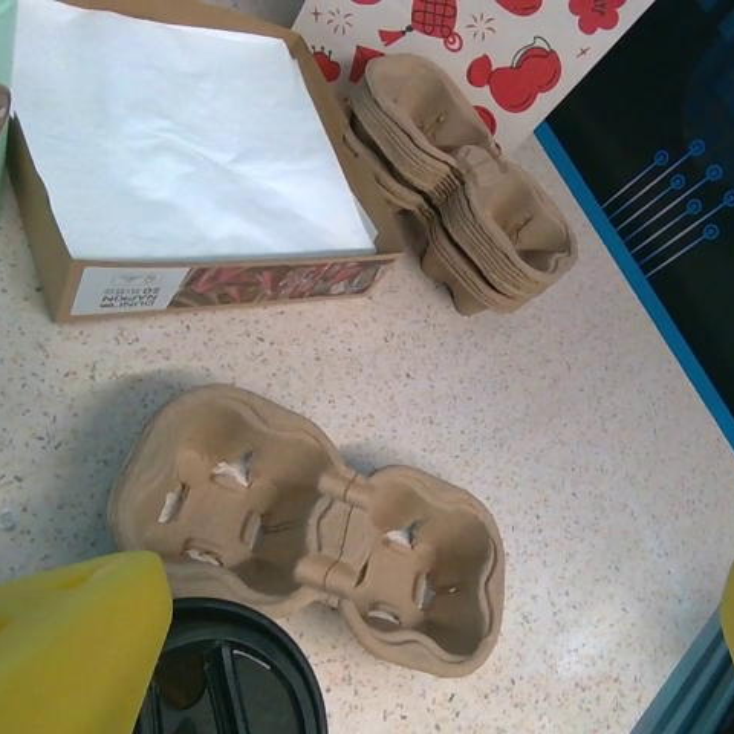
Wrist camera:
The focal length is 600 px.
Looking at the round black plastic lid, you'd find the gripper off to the right in this shot.
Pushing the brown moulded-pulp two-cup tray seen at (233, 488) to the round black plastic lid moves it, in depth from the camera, closer
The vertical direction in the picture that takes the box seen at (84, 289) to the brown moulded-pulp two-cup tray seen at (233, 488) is down.
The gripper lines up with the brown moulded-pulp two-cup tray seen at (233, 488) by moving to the left.
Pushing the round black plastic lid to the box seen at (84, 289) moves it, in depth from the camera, farther
